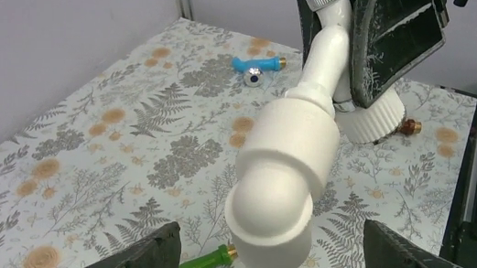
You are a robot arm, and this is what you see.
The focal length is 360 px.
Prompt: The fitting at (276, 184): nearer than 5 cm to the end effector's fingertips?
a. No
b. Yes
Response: b

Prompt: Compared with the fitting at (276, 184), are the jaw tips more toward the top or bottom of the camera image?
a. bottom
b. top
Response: a

